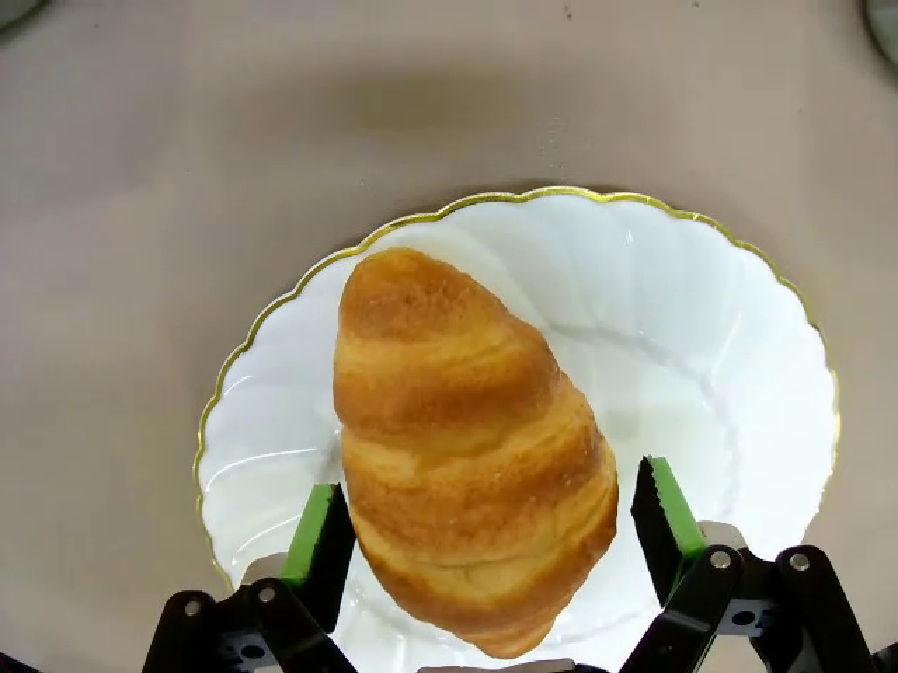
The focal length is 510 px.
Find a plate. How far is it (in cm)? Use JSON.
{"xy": [730, 352], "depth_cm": 13.3}
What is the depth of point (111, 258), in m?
0.13
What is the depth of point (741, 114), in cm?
11.7
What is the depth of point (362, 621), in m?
0.18
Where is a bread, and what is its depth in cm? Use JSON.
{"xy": [470, 436], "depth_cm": 10.1}
